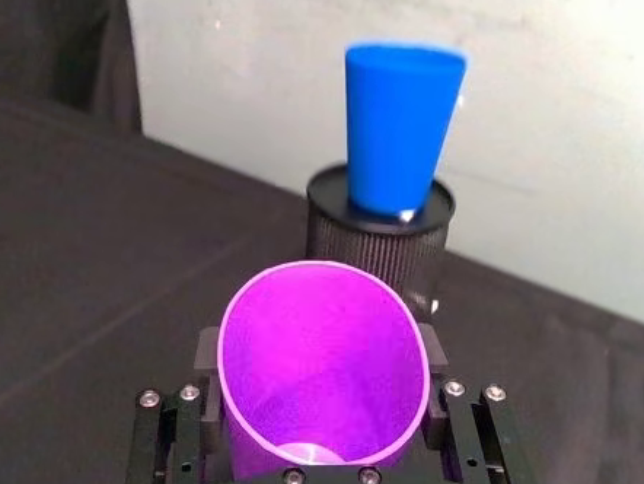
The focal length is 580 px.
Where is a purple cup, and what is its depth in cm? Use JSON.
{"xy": [322, 359], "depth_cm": 17.1}
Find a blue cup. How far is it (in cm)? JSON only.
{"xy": [402, 86], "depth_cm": 27.5}
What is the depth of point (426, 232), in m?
0.298
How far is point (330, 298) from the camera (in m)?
0.163
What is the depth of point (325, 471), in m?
0.105
